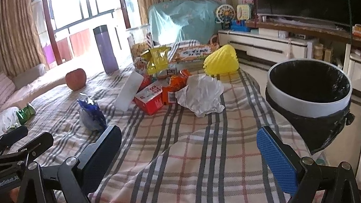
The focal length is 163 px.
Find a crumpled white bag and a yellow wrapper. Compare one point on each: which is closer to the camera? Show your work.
Crumpled white bag: pixel (202, 95), depth ≈ 26.1 cm
Yellow wrapper: pixel (221, 59), depth ≈ 35.3 cm
Comparison: 26.1 < 35.3
Closer to the camera: crumpled white bag
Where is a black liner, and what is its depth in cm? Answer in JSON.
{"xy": [310, 91], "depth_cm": 33.7}
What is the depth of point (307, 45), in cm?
107.4
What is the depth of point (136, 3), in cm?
243.6
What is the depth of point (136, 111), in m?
0.323
